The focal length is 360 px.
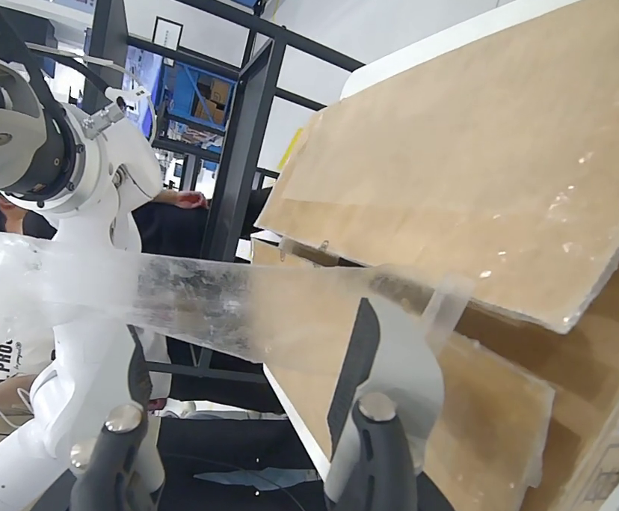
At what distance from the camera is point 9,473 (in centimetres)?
36.5

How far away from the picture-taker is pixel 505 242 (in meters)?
0.130

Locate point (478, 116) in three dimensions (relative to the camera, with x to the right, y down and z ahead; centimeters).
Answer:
(7.3, -5.9, 17.5)

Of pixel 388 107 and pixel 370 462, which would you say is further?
pixel 388 107

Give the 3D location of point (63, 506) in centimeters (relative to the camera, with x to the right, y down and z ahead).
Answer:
(-4.9, 5.0, 5.9)

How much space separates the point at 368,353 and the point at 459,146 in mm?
121

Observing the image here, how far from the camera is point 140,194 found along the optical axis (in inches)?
12.03

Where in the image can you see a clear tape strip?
(180, 295)

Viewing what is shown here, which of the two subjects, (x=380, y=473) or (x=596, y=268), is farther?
(x=596, y=268)

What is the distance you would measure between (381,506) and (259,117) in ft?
2.551

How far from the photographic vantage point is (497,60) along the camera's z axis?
0.589ft

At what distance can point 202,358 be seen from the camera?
81.4 cm

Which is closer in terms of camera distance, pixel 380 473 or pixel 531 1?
pixel 380 473

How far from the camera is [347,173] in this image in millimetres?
261

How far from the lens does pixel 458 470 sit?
12.3 centimetres

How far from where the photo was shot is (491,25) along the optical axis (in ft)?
1.386

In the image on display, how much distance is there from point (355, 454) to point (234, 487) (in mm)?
992

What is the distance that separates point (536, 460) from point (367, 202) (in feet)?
0.502
